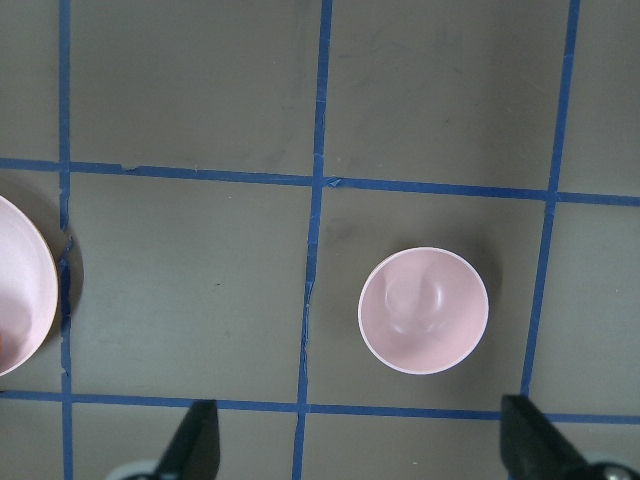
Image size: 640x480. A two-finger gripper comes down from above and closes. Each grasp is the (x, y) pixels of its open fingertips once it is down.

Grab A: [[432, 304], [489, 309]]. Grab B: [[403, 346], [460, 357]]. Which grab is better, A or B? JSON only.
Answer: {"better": "A", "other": "slips"}

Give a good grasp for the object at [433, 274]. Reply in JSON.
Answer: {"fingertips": [[431, 289], [472, 256]]}

